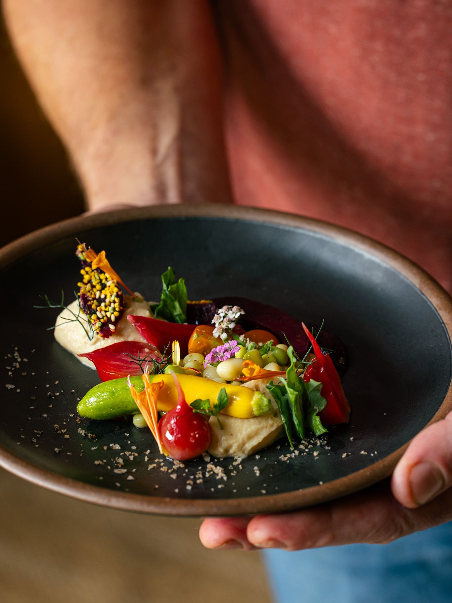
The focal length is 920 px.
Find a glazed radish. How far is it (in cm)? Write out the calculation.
Pixel: (184, 430)
Edge pixels: (173, 374), (189, 458)
Size in the image = √((189 − 173)² + (458 − 374)²) = 86 px
True size ≈ 4.3 cm
Depth = focal length × true size ÷ size in the image = 920 × 4.3 ÷ 86 = 46.0 cm
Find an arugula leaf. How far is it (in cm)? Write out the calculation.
Pixel: (298, 401)
Edge pixels: (287, 349), (303, 438)
Size in the image = √((303 − 287)² + (438 − 349)²) = 90 px
True size ≈ 4.6 cm
Depth = focal length × true size ÷ size in the image = 920 × 4.6 ÷ 90 = 47.0 cm
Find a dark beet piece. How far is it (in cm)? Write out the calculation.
Pixel: (286, 327)
Edge pixels: (216, 297), (347, 357)
Size in the image = √((347 − 216)² + (357 − 297)²) = 144 px
True size ≈ 8.5 cm
Depth = focal length × true size ÷ size in the image = 920 × 8.5 ÷ 144 = 54.3 cm
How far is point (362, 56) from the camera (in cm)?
68.6
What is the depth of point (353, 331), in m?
0.556
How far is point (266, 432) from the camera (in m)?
0.471
